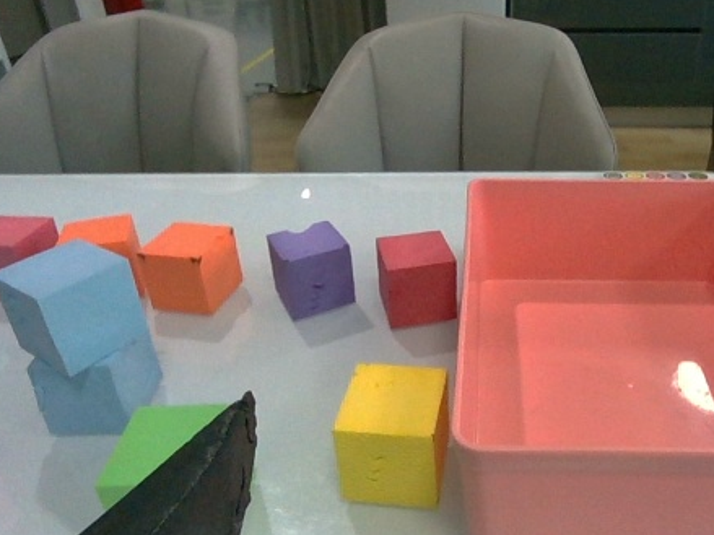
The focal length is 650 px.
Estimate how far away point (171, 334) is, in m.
0.57
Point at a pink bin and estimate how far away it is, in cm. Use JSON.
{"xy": [639, 522], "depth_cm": 33.3}
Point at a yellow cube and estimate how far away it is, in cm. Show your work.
Pixel: (392, 436)
Edges: (385, 504), (396, 365)
Size in the image = sqrt((396 - 385)**2 + (504 - 365)**2) = 139 px
True size ~ 8.6 cm
Distance = focal length * true size / size in the image = 650 * 8.6 / 139 = 40.2 cm
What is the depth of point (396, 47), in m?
1.01
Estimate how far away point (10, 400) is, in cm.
49.7
